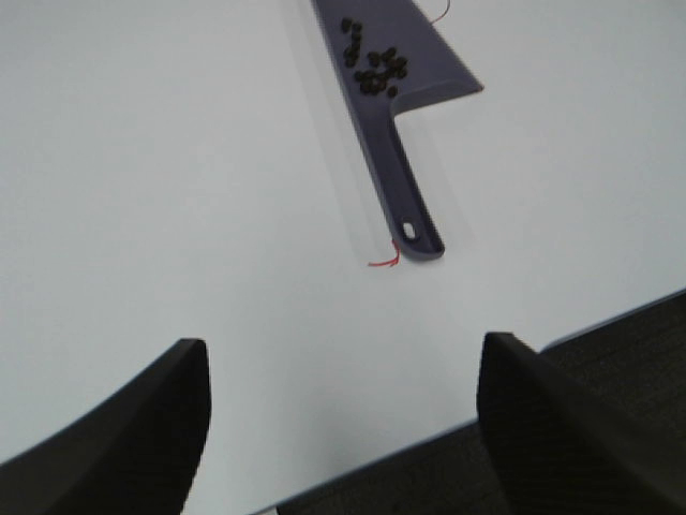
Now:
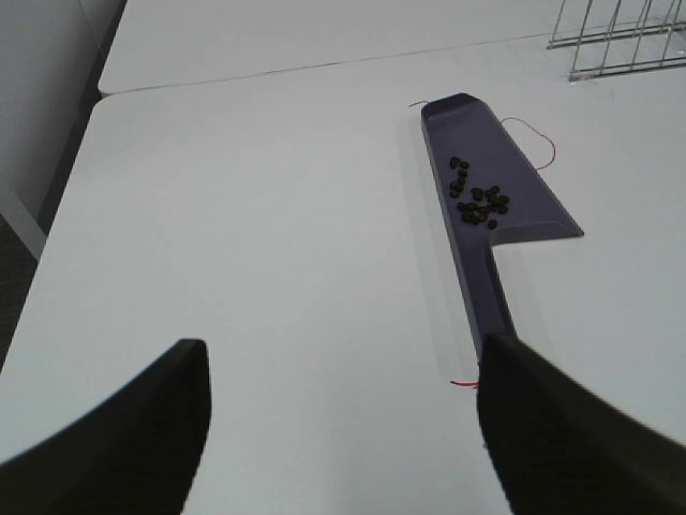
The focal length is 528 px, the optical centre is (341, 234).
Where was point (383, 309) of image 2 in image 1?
[290, 201]
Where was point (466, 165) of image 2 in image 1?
[359, 27]
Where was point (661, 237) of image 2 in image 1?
[558, 81]
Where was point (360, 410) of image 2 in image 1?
[281, 306]
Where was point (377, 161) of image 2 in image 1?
[261, 34]
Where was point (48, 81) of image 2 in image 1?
out of view
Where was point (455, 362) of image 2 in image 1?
[369, 242]
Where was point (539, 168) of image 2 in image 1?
[435, 21]
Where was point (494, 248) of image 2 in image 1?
[396, 118]
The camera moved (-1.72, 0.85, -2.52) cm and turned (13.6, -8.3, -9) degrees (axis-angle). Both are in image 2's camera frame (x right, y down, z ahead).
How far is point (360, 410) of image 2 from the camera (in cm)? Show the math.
In image 1: (281, 306)
Lens distortion: small
Without the rotation = (281, 306) rotated by (-13.6, 8.3, 9) degrees = (335, 434)
Parallax in x = 335 - 360 = -25 px
Pixels from centre = 335 - 341 = -6 px
Depth = (focal length · move right - pixels from centre · move ahead) / parallax = (528 · (-1.72) - (-6) · (-2.52)) / (-25) = (-908.16 - 15.12) / (-25) = -923.28 / (-25) = 36.9 cm
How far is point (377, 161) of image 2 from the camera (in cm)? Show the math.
In image 1: (261, 34)
Lens distortion: small
Without the rotation = (261, 34) rotated by (-13.6, 8.3, 9) degrees = (361, 165)
Parallax in x = 361 - 377 = -16 px
Pixels from centre = 361 - 341 = 20 px
Depth = (focal length · move right - pixels from centre · move ahead) / parallax = (528 · (-1.72) - 20 · (-2.52)) / (-16) = (-908.16 - (-50.4)) / (-16) = -857.76 / (-16) = 53.6 cm
